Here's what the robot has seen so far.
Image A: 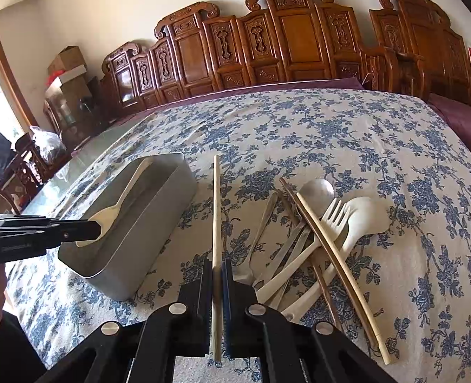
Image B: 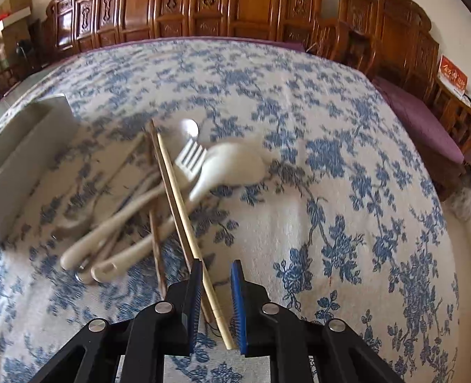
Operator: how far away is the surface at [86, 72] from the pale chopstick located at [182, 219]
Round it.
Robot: 0.53 m.
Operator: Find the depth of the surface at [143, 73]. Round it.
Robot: 0.35 m.
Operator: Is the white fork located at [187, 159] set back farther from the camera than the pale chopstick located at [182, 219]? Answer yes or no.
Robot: Yes.
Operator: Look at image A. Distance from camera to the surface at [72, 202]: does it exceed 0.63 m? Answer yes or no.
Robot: No.
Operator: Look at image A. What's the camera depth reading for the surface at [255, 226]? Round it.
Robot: 0.23 m.
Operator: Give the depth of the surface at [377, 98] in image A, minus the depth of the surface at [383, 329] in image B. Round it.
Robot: 0.33 m.
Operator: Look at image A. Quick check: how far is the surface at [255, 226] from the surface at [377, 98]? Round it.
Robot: 0.51 m.
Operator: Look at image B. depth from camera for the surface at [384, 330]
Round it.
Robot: 0.11 m.
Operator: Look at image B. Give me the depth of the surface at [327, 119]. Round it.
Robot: 0.27 m.
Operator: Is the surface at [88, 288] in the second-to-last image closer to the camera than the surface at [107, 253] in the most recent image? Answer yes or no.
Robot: No.
